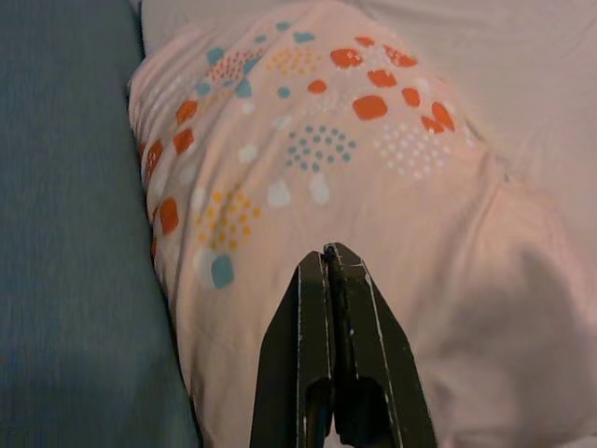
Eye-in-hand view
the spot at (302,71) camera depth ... 15.3 inches
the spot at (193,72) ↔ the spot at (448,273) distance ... 14.2 inches
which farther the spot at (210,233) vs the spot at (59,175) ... the spot at (210,233)
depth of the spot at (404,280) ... 10.8 inches
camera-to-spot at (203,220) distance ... 12.5 inches
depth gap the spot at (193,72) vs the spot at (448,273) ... 6.9 inches
